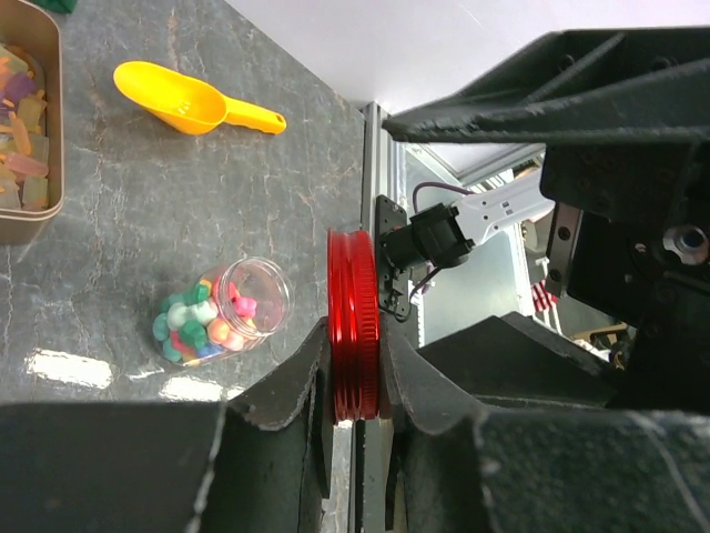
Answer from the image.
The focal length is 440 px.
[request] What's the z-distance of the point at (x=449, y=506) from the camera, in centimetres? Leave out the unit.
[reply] 4.0
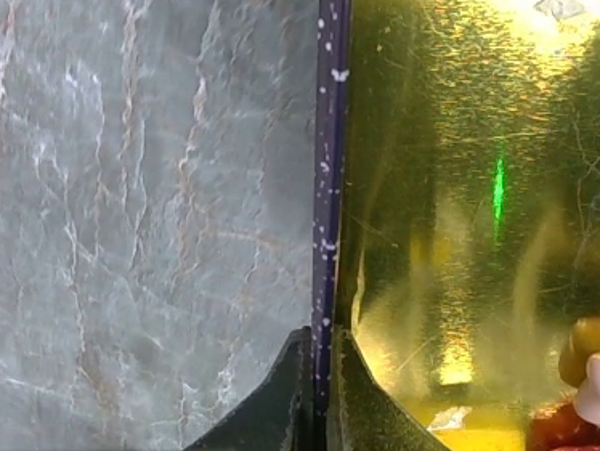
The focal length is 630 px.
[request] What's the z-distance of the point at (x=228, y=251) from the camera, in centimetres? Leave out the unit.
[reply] 20.2
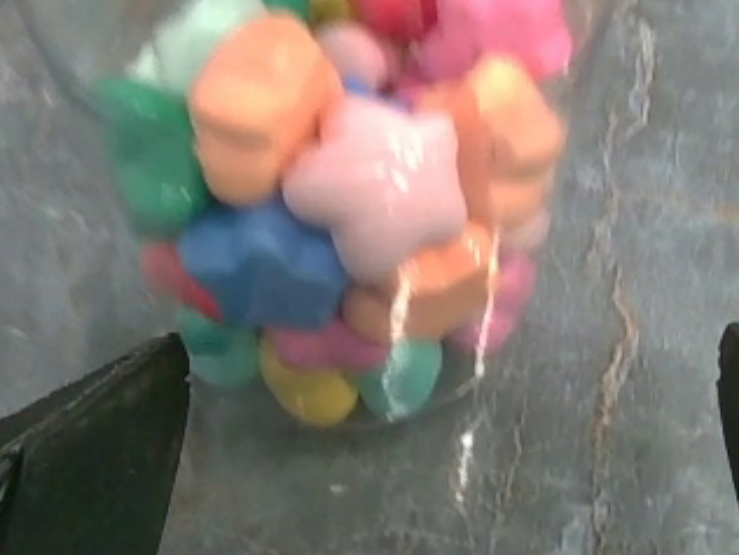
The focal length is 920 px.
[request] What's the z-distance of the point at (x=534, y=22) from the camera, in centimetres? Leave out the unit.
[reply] 12.5
